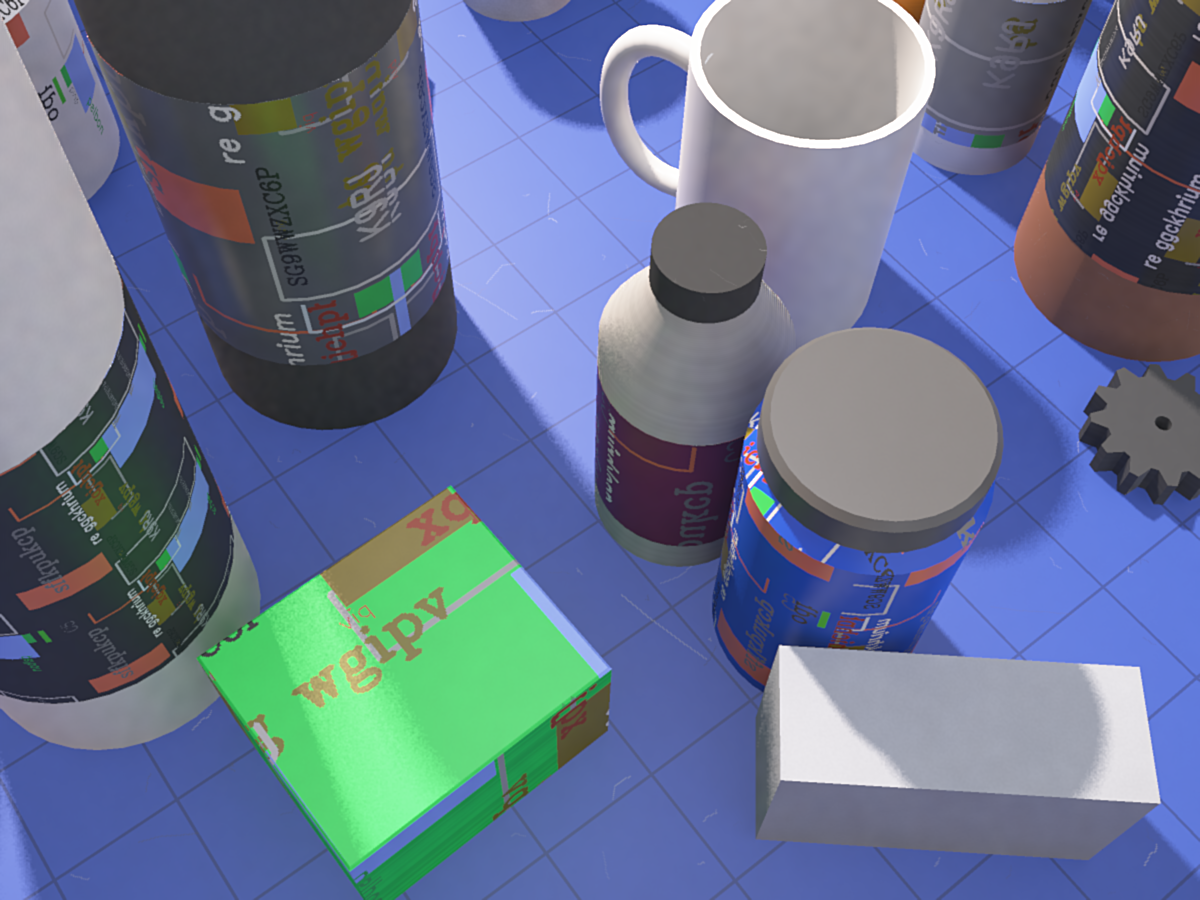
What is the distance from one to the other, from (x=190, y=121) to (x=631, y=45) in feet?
0.54

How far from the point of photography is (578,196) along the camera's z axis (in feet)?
1.74

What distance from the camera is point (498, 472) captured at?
1.528ft

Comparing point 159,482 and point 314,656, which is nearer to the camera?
point 159,482

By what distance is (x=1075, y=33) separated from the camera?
1.606ft

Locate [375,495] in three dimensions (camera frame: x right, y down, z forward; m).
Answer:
(-0.076, 0.015, 0.460)

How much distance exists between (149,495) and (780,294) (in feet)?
0.73

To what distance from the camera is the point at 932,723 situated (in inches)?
14.24

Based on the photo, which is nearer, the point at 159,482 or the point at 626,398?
the point at 159,482

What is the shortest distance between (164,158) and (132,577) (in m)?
0.11

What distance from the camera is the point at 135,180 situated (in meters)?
0.53

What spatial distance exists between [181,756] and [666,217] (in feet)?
0.72

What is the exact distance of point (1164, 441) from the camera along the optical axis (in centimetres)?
46.1

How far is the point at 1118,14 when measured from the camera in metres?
0.42

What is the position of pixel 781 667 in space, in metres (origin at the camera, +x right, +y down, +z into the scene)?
(0.049, 0.059, 0.369)

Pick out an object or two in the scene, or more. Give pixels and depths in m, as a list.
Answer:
- box [412,693]: 0.370 m
- bottle [684,383]: 0.366 m

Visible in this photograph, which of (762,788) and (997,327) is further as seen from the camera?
(997,327)

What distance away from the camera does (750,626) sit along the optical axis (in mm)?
393
